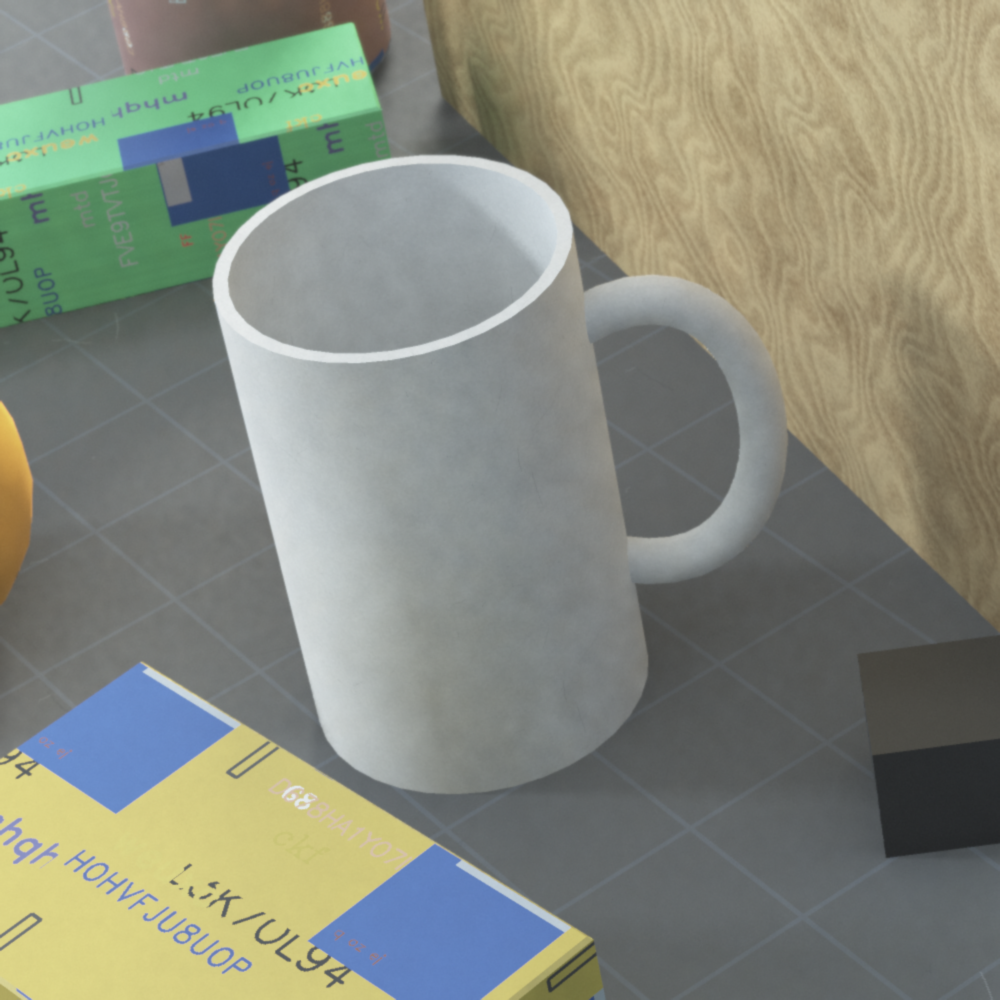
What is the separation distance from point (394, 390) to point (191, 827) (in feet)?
0.316

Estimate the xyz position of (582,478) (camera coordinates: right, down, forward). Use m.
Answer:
(0.017, -0.004, 0.748)

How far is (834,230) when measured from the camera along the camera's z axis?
786 millimetres

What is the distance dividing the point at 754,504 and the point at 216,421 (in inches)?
6.95

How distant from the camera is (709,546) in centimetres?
77.8

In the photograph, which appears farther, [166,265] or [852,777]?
[166,265]

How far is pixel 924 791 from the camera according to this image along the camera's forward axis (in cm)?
73.0

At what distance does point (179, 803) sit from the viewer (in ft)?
2.229

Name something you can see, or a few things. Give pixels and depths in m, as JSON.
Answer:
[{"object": "mug", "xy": [463, 464], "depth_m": 0.725}]

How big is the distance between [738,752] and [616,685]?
0.029 meters

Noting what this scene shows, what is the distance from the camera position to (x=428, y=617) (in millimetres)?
747

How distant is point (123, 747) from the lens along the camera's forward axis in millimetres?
695

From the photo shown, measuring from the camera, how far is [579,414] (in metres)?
0.741

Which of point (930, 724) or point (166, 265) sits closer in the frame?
point (930, 724)

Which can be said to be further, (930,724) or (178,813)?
(930,724)

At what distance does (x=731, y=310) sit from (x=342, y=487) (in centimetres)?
8.7

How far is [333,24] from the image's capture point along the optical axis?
0.990 m

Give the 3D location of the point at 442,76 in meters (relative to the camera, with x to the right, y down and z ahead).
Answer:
(-0.015, -0.113, 0.994)
